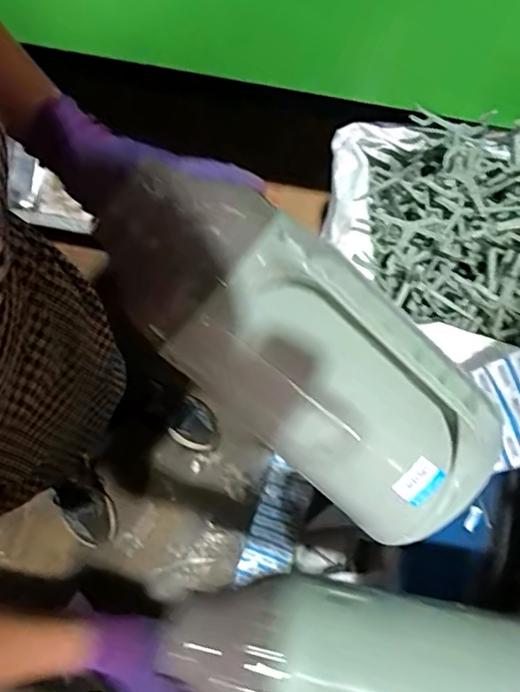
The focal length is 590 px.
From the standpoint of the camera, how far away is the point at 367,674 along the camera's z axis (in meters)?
0.517

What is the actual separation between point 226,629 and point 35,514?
38.33 inches

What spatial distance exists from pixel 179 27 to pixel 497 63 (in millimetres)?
413

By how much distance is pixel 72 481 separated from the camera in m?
1.223

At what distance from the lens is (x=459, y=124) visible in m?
0.857

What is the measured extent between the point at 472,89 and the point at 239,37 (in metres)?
0.319

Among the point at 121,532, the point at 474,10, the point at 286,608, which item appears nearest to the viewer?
the point at 286,608

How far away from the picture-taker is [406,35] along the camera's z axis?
2.644 ft

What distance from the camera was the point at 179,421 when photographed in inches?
53.63

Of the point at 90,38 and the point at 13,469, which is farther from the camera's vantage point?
the point at 90,38

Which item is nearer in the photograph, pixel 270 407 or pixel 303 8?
pixel 270 407

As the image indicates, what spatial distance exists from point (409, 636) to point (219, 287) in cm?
36.7

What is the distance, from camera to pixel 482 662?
509 millimetres

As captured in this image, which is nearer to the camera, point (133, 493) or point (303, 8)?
point (303, 8)

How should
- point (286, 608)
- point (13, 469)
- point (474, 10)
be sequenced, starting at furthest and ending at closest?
point (474, 10)
point (13, 469)
point (286, 608)

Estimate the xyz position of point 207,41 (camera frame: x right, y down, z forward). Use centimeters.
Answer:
(-7.0, -40.3, 79.6)

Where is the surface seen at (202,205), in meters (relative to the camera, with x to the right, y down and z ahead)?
(-0.044, -0.106, 0.453)

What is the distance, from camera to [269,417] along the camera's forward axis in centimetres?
47.9

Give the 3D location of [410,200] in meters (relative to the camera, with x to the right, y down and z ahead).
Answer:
(0.228, -0.218, 0.900)

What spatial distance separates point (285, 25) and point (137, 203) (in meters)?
0.482

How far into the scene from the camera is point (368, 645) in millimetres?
528

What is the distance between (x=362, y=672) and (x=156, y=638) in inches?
7.62

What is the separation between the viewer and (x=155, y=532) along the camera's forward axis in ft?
4.309
